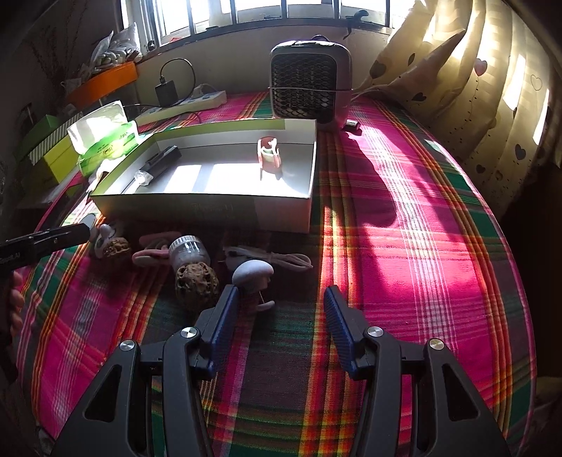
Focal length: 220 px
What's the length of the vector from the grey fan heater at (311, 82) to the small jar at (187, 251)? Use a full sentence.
A straight line from the grey fan heater at (311, 82) to the small jar at (187, 251) would be 24.5 cm long.

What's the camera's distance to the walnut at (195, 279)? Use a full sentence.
The estimated depth of the walnut at (195, 279) from the camera is 11.7 cm.

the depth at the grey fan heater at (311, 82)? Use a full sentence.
The depth of the grey fan heater at (311, 82) is 22.2 cm.

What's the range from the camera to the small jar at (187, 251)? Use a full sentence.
Looking through the camera, the small jar at (187, 251) is about 13.1 cm away.

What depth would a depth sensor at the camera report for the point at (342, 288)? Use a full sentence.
The estimated depth of the point at (342, 288) from the camera is 13.4 cm.

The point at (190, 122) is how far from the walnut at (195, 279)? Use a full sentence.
The segment joining the walnut at (195, 279) and the point at (190, 122) has a length of 37.2 cm.

